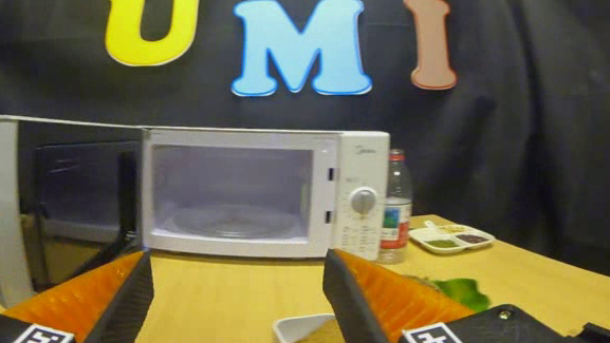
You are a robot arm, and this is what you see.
real distance the plastic bottle at <395, 207> to the spot at pixel <151, 118> (cm) = 64.0
closer: the plastic bottle at <395, 207> or the spot at pixel <151, 118> = plastic bottle at <395, 207>
measured depth of the spot at pixel <60, 134> (cm) = 24.8
depth at the spot at pixel <125, 121> (cm) = 81.1
sensor-to-spot at pixel <174, 259> distance (cm) = 52.7
the spot at pixel <318, 292> camera distance (cm) = 44.8
